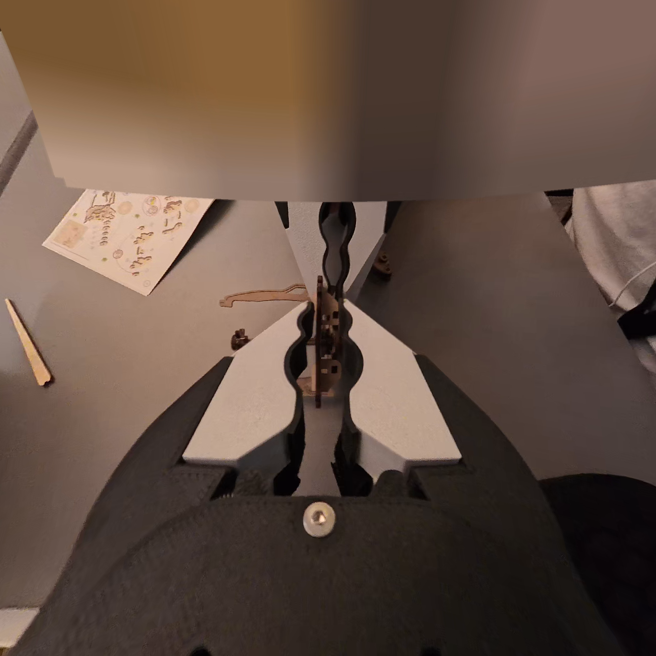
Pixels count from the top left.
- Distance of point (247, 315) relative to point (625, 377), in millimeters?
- 286 millimetres
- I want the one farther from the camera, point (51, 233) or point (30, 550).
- point (51, 233)
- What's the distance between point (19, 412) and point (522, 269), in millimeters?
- 418 millimetres
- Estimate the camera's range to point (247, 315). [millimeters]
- 233 millimetres
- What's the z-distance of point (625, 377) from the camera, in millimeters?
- 197 millimetres
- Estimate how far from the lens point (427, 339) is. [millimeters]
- 216 millimetres
